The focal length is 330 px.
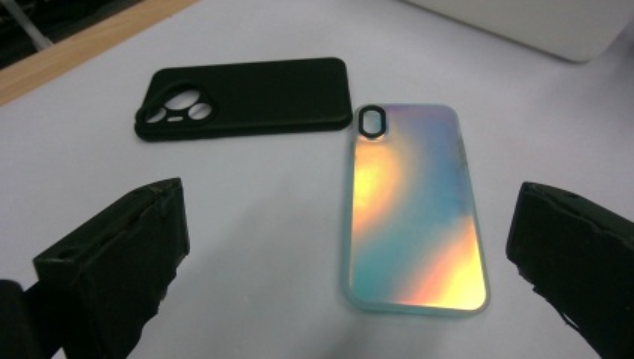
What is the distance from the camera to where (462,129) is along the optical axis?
23.9 cm

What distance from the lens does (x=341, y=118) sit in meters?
0.24

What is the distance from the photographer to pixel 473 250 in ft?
0.60

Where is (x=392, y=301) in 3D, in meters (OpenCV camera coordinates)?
(0.040, 0.064, 0.172)

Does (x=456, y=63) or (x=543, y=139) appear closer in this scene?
(x=543, y=139)

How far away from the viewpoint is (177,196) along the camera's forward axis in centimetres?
8.1

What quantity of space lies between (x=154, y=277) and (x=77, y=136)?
0.24 m

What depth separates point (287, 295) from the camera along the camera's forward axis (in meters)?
0.18

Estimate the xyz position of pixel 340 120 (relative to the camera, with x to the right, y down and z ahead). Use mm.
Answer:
(17, -44, 237)

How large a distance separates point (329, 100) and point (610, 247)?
205 millimetres

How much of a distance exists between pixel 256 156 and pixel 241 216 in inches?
1.89

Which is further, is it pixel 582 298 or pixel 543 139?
pixel 543 139

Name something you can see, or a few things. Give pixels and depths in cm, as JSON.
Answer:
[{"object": "black phone case", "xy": [247, 96], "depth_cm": 25.2}, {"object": "iridescent phone case", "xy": [413, 208], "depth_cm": 19.9}]

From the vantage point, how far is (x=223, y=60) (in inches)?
11.61

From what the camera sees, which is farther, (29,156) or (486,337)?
(29,156)

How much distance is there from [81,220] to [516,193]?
0.28 m

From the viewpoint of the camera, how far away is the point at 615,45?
0.28m

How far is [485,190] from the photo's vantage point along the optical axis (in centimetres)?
20.9
